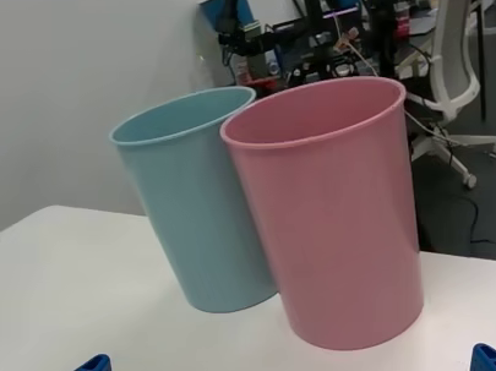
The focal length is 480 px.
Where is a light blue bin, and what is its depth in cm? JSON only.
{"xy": [180, 168], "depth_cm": 46.7}
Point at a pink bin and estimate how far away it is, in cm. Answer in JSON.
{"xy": [330, 190], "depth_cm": 37.5}
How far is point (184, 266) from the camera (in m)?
0.542
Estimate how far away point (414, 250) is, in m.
0.451
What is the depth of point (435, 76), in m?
2.135
